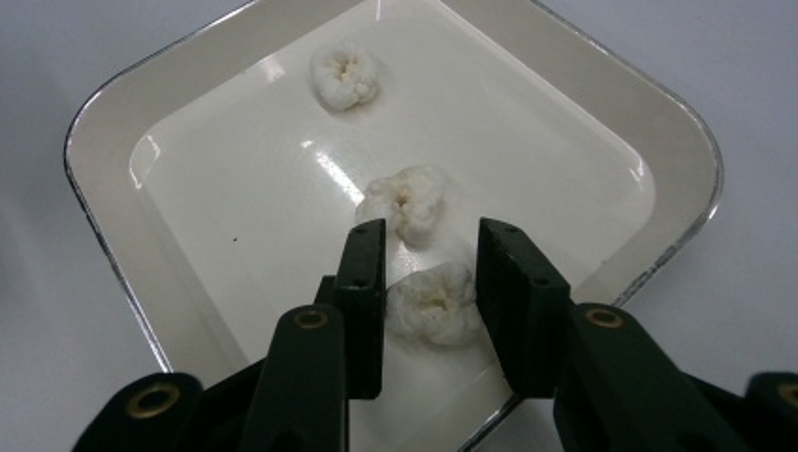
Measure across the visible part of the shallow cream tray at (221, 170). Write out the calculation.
Physical size ≈ 16.6 cm
Edge pixels: (92, 221), (684, 104)
Apparent size = √((684 - 92)² + (221 - 104)²) = 603 px
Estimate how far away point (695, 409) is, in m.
0.046
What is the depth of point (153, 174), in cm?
13.4
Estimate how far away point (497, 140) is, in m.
0.131
